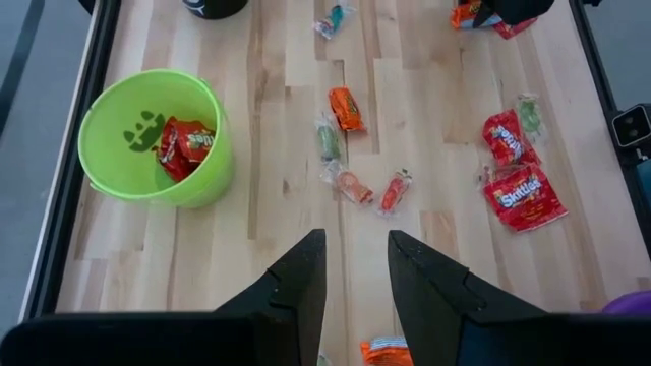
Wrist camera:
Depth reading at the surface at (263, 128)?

0.462 m

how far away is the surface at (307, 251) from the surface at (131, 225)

0.420 m

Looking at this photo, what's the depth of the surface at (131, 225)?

0.423 m

